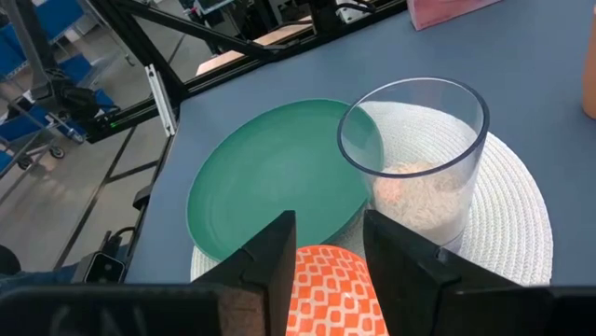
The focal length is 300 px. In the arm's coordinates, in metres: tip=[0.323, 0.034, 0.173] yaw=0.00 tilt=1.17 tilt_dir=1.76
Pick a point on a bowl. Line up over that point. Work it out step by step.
Bowl: pixel (331, 289)
Spot straight below the gripper: below the picture
Error right in the picture: about -0.042 m
Error up in the picture: about 0.032 m
Picture right, in the arm's axes = (cos(yaw), sin(yaw)) = (cos(0.00), sin(0.00)) = (1.000, 0.000)
Picture up, in the arm's axes = (-sin(yaw), cos(yaw)) = (0.000, 1.000)
Move = error right * picture right + error up * picture up = -0.042 * (1.000, 0.000) + 0.032 * (0.000, 1.000) = (-0.042, 0.032) m
Goal = tip + move = (0.323, 0.034) + (-0.042, 0.032) = (0.281, 0.066) m
Length of the move = sqrt((-0.042)^2 + 0.032^2) = 0.053 m
Already lined up (within 0.02 m)? 0.053 >= 0.02, so no
